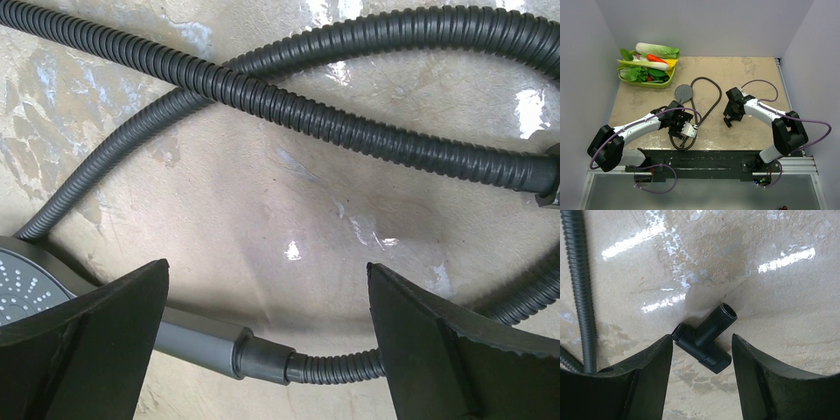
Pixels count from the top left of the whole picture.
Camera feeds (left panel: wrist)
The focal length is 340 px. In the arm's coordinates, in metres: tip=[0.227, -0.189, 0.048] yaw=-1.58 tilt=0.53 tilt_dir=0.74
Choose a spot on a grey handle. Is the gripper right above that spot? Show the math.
Grey handle: pixel (197, 343)
Where the gripper would land: (294, 231)
Offset right in the image ≈ -0.045 m
Offset up in the image ≈ -0.066 m
Image right, in the arm's axes = (cos(yaw), sin(yaw)) = (cos(-1.58), sin(-1.58)) = (-0.009, -1.000)
Image up, in the arm's axes = (-sin(yaw), cos(yaw)) = (1.000, -0.009)
Move = offset right * image right + offset up * image up = -0.045 * (-0.009, -1.000) + (-0.066) * (1.000, -0.009) = (-0.066, 0.046) m
Target = tip + move = (0.227, -0.189) + (-0.066, 0.046) = (0.161, -0.143) m
Distance to move = sqrt((-0.066)^2 + 0.046^2) = 0.080 m
Lined up (within 0.02 m)? 0.080 >= 0.02, so no
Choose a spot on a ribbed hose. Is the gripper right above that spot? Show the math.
Ribbed hose: pixel (350, 123)
Where the gripper would land: (294, 231)
Offset right in the image ≈ 0.027 m
Offset up in the image ≈ 0.061 m
Image right, in the arm's axes = (cos(yaw), sin(yaw)) = (cos(-1.58), sin(-1.58)) = (-0.009, -1.000)
Image up, in the arm's axes = (-sin(yaw), cos(yaw)) = (1.000, -0.009)
Move = offset right * image right + offset up * image up = 0.027 * (-0.009, -1.000) + 0.061 * (1.000, -0.009) = (0.061, -0.028) m
Target = tip + move = (0.227, -0.189) + (0.061, -0.028) = (0.288, -0.217) m
Distance to move = sqrt(0.061^2 + (-0.028)^2) = 0.067 m
Lined up (within 0.02 m)? 0.067 >= 0.02, so no
